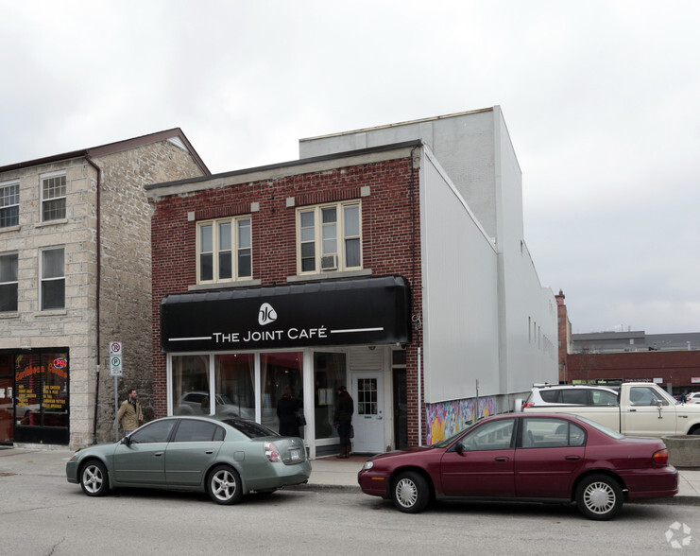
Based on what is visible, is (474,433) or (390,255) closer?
(474,433)

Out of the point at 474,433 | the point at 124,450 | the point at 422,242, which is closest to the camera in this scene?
the point at 474,433

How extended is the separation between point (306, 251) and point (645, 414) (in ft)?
27.8

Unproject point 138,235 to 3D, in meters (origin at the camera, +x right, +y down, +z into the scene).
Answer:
(-6.83, -1.36, 23.31)

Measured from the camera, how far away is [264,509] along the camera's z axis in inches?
432

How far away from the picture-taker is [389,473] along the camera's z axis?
1045 cm

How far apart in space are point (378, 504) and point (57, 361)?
13.2 meters

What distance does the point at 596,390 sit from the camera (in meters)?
16.7

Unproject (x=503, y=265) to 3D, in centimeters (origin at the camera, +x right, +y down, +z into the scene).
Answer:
(621, -51, 2914)

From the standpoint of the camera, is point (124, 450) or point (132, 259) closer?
point (124, 450)

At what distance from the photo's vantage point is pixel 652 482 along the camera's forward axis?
9289mm

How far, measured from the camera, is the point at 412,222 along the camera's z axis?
16.1 metres

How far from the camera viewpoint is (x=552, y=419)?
9.96 m

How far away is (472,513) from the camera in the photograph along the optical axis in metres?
10.3

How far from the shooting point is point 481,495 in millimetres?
9945

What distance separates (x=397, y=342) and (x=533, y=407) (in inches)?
152

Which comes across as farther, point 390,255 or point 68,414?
point 68,414

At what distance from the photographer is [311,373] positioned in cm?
1675

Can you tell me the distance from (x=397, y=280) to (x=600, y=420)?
5468 millimetres

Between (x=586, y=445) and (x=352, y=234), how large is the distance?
8.53 m

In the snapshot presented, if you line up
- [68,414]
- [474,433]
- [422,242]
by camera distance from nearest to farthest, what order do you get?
[474,433], [422,242], [68,414]

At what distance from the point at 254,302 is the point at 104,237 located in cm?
702

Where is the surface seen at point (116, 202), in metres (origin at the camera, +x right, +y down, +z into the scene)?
(-7.19, -2.31, 22.27)
